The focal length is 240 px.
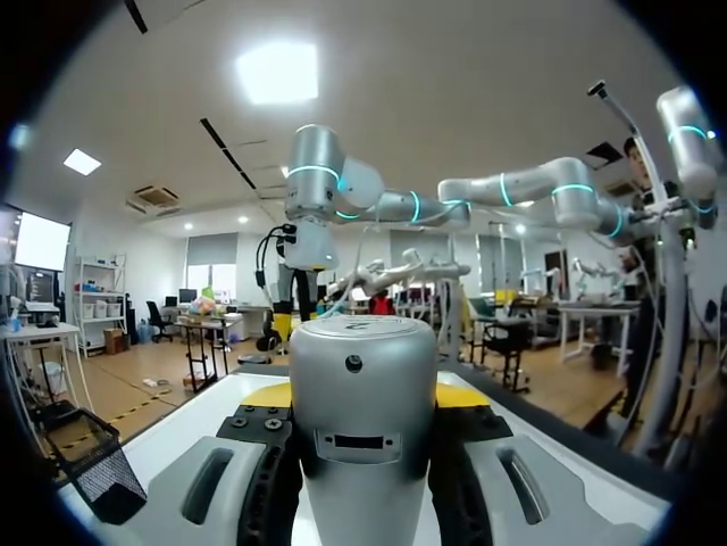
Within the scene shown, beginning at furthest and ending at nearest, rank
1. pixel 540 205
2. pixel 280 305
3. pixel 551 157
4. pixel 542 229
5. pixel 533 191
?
pixel 542 229, pixel 540 205, pixel 551 157, pixel 533 191, pixel 280 305

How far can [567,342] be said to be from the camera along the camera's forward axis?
9.967ft

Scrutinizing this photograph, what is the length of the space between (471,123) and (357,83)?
1.21 m

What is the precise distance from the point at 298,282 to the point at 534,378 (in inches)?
109.84

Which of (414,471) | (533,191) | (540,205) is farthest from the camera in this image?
(540,205)

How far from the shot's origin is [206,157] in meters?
2.12

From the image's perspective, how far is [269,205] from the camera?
3.78 m

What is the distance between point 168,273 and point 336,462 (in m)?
5.93

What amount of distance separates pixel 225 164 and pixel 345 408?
10.872 ft

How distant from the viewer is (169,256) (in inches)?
158.71

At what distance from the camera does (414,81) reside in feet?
4.69

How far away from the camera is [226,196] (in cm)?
330.9

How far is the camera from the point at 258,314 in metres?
4.54

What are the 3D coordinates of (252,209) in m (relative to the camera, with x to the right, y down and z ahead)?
(-2.092, -1.287, 3.833)

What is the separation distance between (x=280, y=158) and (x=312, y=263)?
282.4 centimetres

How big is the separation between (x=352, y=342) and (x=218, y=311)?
2.37 metres

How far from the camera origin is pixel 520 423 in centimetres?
27.8

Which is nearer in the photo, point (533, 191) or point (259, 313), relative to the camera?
point (533, 191)

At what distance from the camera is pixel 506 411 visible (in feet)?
1.08

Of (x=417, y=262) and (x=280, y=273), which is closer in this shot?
(x=280, y=273)

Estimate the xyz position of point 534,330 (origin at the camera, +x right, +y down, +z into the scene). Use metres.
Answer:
(2.978, 0.881, 3.539)

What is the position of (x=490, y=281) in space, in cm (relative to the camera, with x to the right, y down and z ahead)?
(262.6, 0.0, 477.2)

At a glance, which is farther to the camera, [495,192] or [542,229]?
[542,229]
